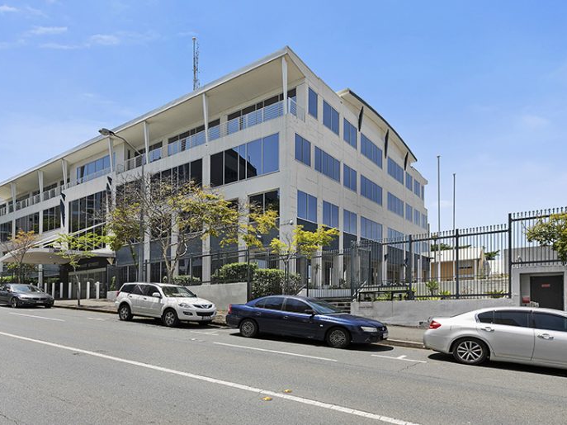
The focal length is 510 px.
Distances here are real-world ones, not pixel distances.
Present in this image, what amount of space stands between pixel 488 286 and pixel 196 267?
17021 millimetres

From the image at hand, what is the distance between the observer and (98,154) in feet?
140

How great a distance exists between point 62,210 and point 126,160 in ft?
35.9

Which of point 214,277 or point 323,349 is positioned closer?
point 323,349

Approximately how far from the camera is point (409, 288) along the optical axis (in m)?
17.9

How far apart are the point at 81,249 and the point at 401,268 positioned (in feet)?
91.1

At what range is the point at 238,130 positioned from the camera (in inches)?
1138

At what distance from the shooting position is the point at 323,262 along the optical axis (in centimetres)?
2255

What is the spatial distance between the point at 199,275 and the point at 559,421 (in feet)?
77.6

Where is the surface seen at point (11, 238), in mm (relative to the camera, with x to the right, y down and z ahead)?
(-26749, 2510, 49382)

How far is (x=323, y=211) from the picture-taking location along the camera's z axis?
29.4m

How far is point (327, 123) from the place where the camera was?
101ft

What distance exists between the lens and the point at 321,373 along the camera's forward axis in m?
8.88

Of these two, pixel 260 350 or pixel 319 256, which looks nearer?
pixel 260 350

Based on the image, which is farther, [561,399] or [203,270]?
[203,270]

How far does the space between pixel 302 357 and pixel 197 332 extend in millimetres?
5572

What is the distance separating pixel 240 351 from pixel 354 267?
9330 mm

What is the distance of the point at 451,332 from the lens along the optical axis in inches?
431

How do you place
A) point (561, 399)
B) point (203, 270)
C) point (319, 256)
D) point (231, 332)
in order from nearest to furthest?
point (561, 399)
point (231, 332)
point (319, 256)
point (203, 270)

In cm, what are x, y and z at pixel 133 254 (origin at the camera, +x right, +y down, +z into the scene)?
(-813, 228, 2738)

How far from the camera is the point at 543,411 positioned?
6.82m

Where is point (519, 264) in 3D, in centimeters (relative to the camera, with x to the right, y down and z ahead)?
(727, 160, 1586)

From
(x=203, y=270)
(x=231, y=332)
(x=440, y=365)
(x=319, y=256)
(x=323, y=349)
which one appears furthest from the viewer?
(x=203, y=270)
